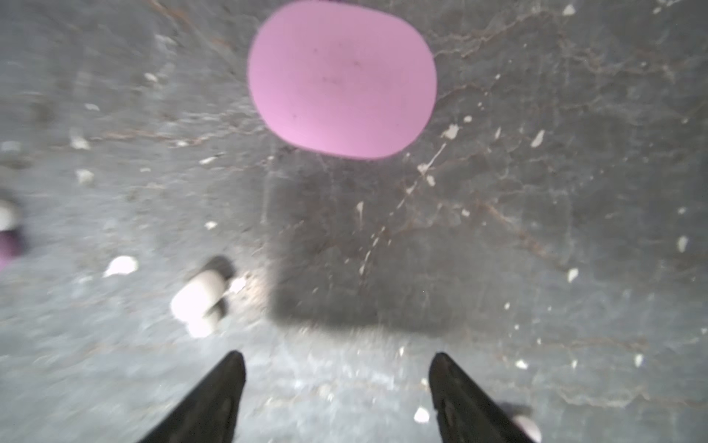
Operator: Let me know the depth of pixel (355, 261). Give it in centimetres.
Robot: 11.3 cm
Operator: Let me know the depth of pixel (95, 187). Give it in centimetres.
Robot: 10.6 cm
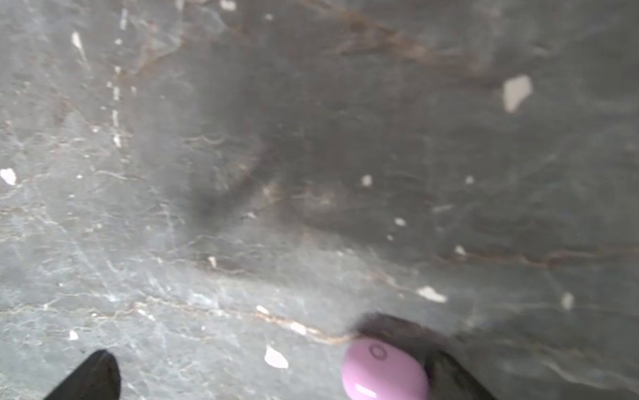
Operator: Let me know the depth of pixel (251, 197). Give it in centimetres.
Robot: 9.5 cm
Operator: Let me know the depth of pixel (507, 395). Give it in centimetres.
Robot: 10.3 cm
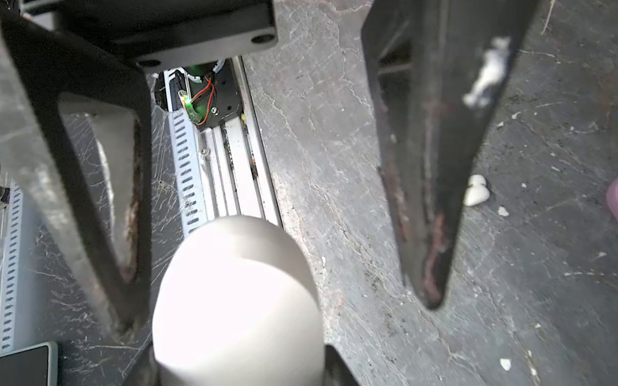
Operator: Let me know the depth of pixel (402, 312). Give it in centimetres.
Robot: 34.1 cm
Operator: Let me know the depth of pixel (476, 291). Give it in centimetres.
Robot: 33.0 cm
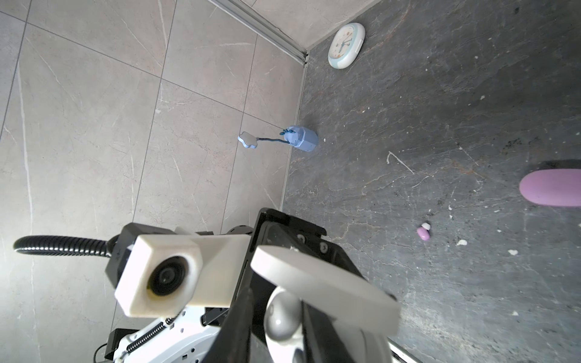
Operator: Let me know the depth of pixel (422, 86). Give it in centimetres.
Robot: 39.8 cm
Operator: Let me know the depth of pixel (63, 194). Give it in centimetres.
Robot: 47.4 cm
